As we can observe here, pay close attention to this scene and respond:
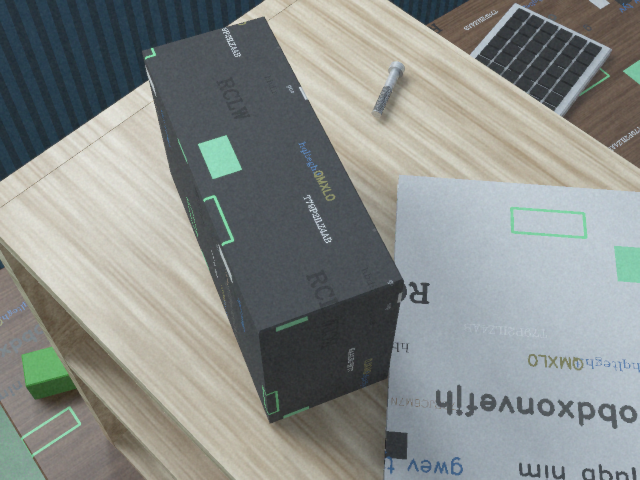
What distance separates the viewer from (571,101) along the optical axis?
98.7cm

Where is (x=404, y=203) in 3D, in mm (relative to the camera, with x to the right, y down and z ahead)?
(45, -19, 465)

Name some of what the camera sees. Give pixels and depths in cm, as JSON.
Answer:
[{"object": "box", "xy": [275, 218], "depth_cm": 35.6}]

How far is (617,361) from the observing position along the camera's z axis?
417 millimetres

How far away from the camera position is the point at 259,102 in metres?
0.39

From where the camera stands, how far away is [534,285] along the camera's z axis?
439 millimetres

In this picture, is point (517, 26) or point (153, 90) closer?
point (153, 90)

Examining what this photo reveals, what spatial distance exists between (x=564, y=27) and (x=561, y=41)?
0.03 meters

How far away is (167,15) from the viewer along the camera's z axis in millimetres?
1262

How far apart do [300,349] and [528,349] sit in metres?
0.13

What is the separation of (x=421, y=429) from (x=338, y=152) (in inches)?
6.71

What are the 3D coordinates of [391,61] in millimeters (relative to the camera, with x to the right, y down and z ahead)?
(43, -108, 533)

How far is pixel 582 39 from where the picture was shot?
103.2 cm

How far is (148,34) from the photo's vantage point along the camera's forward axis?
126.5 centimetres

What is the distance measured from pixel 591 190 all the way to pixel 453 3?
134.0 centimetres

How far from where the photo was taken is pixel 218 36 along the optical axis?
0.41 meters

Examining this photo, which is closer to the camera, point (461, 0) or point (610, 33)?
point (610, 33)

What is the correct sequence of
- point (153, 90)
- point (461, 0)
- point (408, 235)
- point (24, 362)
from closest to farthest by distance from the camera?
point (153, 90) → point (408, 235) → point (24, 362) → point (461, 0)
